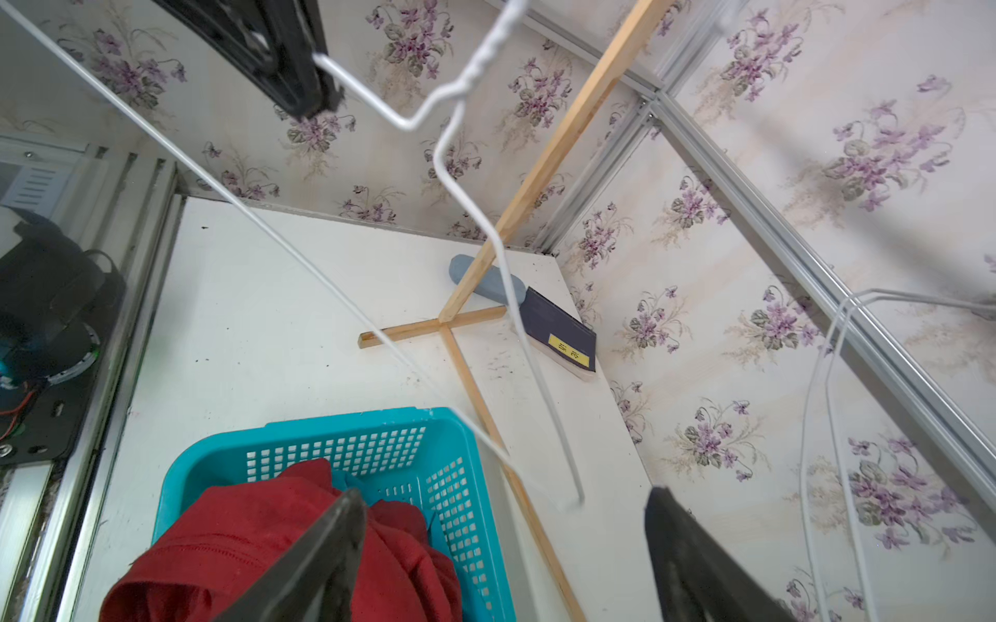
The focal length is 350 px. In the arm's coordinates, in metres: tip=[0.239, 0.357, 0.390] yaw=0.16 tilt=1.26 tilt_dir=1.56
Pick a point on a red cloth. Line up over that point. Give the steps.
Red cloth: pixel (244, 523)
Spot straight below the gripper: (322, 613)
Error right in the picture ≈ -0.079 m
Error up in the picture ≈ 0.029 m
Picture right, in the arm's axes = (cos(yaw), sin(yaw)) = (cos(0.16), sin(0.16)) = (0.987, 0.159)
Picture up, in the arm's axes = (-sin(yaw), cos(yaw)) = (-0.159, 0.987)
Move = error right × picture right + error up × picture up = -0.079 × (0.987, 0.159) + 0.029 × (-0.159, 0.987) = (-0.083, 0.016) m
New position = tip + move = (0.239, 0.357) + (-0.083, 0.016) = (0.156, 0.373) m
Distance to move = √((-0.083)² + 0.016²) = 0.085 m
Lined up before the move (within 0.02 m)? 0.085 ≥ 0.02, so no
